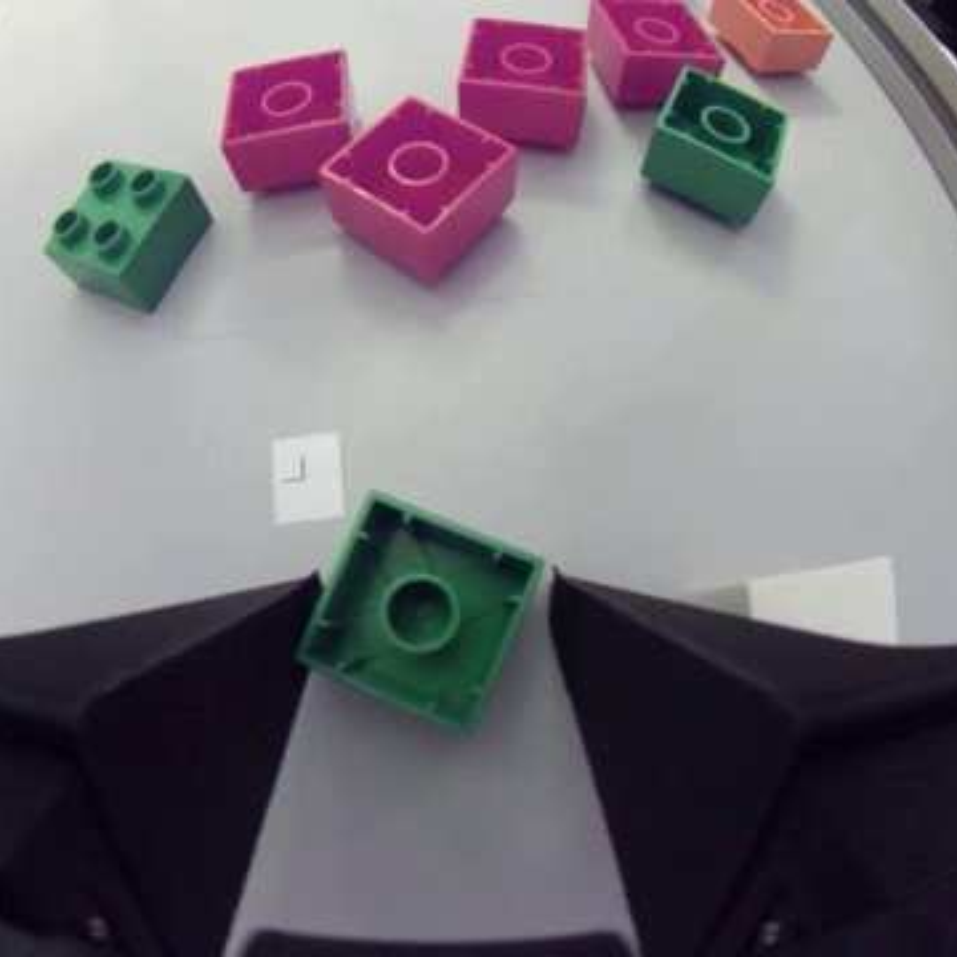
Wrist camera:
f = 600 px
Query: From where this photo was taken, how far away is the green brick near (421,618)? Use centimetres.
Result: ~9.6 cm
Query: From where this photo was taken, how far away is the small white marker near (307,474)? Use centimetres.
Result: ~12.5 cm
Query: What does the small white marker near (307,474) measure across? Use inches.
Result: ~0.6 in
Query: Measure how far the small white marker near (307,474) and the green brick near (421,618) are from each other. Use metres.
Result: ~0.044 m
